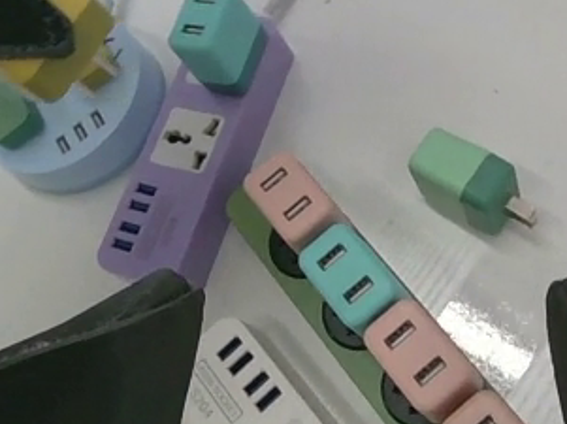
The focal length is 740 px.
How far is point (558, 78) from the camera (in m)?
0.39
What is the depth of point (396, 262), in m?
0.37
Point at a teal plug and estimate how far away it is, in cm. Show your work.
Pixel: (466, 179)
Endpoints: (413, 157), (536, 218)
Span in the image = √((536 − 413)² + (218 − 157)²) = 137 px
Actual span ≈ 6.4 cm
Depth = focal length × actual span / span in the image = 740 × 6.4 / 137 = 34.6 cm
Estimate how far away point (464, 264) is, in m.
0.36
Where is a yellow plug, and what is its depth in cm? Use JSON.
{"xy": [46, 80], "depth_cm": 25.6}
